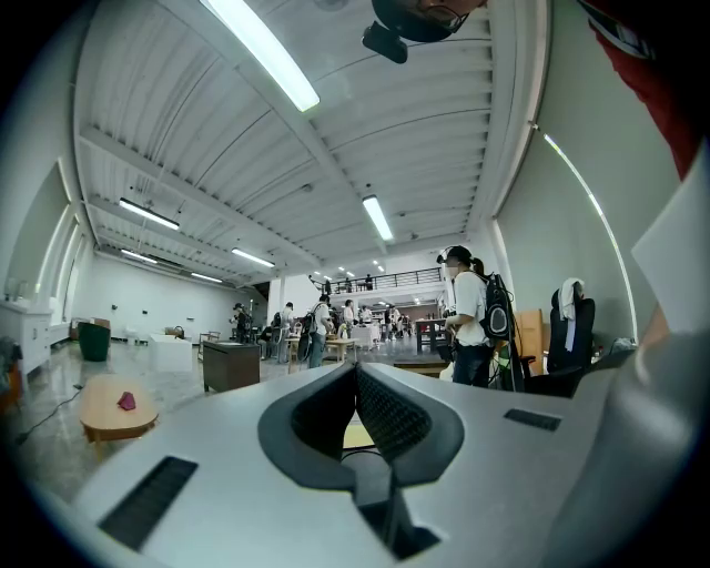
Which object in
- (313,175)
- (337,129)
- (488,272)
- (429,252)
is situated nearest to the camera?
(337,129)

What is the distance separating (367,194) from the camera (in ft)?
8.349

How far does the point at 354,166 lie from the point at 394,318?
360.8cm

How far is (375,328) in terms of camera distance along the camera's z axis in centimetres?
430.1

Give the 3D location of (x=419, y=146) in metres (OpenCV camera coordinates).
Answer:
(0.808, -1.726, 1.694)

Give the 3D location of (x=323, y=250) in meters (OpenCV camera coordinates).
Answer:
(-0.865, -0.891, 4.374)

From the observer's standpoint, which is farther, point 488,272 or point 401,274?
point 401,274

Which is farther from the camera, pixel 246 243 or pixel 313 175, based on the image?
pixel 246 243

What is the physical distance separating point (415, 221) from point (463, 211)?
3.311 feet

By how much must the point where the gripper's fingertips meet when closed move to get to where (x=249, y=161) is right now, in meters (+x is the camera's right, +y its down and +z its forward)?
(-1.411, -1.662, 1.583)

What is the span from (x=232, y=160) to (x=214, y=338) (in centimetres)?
420.0

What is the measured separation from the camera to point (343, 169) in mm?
2041

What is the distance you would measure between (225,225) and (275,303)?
2388mm

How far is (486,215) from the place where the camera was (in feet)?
8.176

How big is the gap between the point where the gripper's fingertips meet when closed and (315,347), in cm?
288.9

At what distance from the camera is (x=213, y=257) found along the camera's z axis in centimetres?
405.9

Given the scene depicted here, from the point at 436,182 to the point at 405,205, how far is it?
70.0 centimetres

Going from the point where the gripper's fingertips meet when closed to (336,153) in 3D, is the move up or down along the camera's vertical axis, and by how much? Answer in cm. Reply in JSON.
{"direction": "up", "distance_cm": 169.4}

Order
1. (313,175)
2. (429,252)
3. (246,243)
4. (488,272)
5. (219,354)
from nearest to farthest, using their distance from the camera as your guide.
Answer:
1. (219,354)
2. (313,175)
3. (488,272)
4. (246,243)
5. (429,252)

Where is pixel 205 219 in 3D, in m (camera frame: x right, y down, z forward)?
(-3.024, -1.301, 2.588)

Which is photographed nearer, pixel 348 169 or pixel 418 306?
pixel 348 169

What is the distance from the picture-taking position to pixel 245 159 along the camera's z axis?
5.419ft

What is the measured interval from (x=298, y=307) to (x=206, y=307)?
287.4cm

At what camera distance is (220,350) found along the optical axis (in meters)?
1.721

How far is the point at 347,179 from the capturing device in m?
2.215

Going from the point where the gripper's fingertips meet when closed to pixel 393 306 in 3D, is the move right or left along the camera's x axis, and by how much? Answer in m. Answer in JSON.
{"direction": "right", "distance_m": 1.014}

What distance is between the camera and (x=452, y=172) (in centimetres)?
203.5
